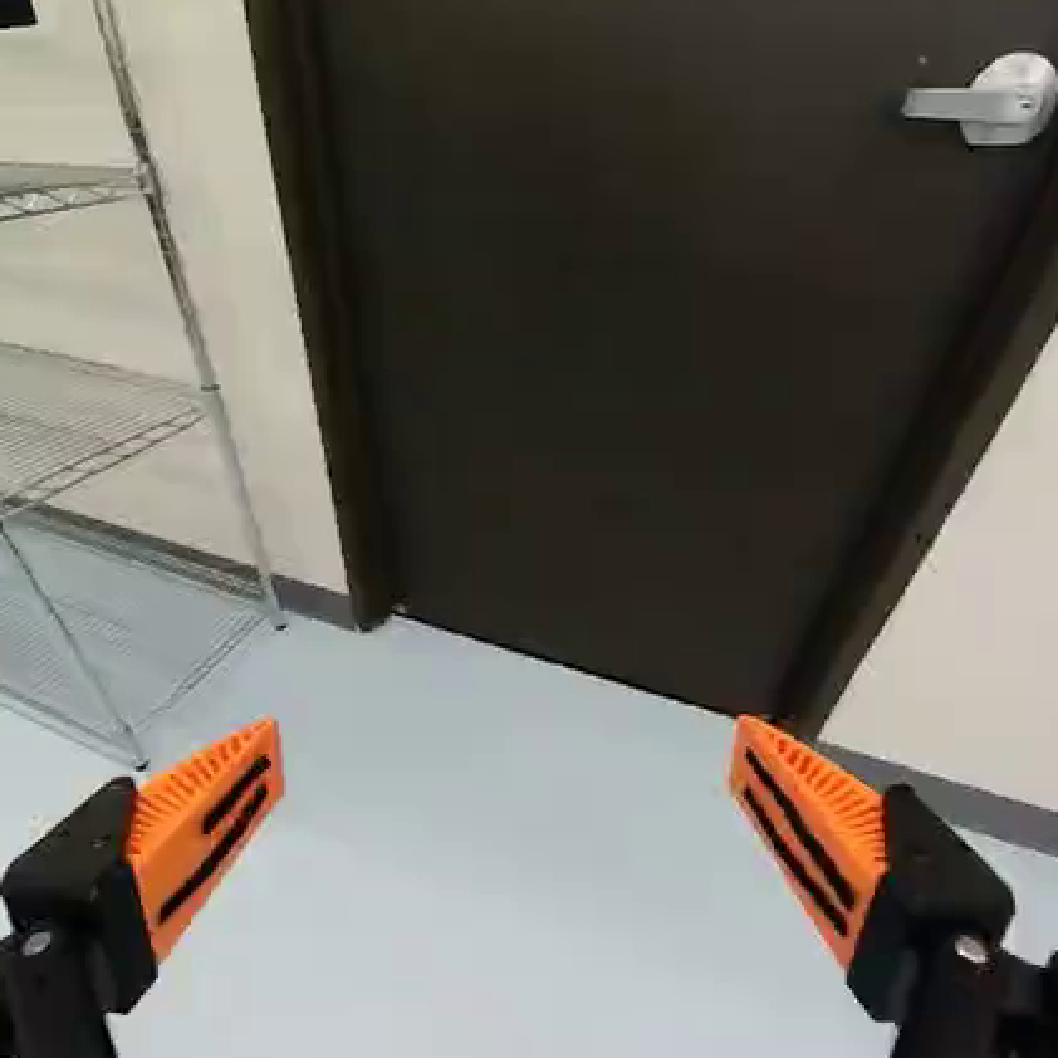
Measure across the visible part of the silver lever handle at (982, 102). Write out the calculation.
Real size ≈ 7.3 cm
Opposite edges: (974, 78), (999, 147)
Apparent size = sqrt((999 - 974)^2 + (147 - 78)^2) = 73 px
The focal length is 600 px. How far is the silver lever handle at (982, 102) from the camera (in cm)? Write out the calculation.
Distance from the camera = focal length * real size / apparent size = 600 * 7.3 / 73 = 60.0 cm
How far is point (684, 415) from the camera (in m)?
0.92
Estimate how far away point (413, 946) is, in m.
0.89
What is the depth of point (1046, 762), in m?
0.93
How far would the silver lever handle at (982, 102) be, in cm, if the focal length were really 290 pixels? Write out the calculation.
Distance from the camera = focal length * real size / apparent size = 290 * 7.3 / 73 = 29.0 cm
